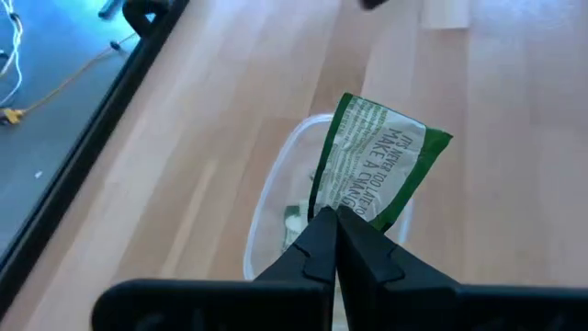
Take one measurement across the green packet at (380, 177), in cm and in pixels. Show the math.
Physical size: about 3.7 cm
Endpoints: (322, 153), (413, 191)
Size in the image = sqrt((413 - 322)^2 + (191 - 153)^2) = 99 px
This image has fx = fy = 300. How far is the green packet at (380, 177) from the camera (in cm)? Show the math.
Depth = focal length * physical size / size in the image = 300 * 3.7 / 99 = 11.2 cm
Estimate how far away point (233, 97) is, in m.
0.34
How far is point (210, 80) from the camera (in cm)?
36.1
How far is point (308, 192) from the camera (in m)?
0.25
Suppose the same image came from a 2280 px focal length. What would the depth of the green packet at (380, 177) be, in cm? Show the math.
Depth = focal length * physical size / size in the image = 2280 * 3.7 / 99 = 85.2 cm
